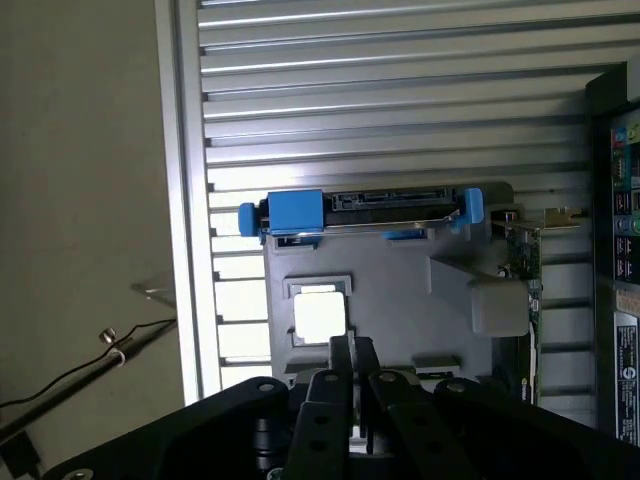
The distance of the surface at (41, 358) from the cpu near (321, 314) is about 1337 mm.
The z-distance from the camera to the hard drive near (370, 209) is 190 mm.
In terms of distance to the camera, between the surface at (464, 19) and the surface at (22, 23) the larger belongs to the surface at (22, 23).
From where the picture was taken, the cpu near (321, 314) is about 328 mm away.
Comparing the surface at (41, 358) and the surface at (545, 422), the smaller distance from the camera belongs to the surface at (545, 422).
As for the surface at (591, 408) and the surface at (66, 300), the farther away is the surface at (66, 300).
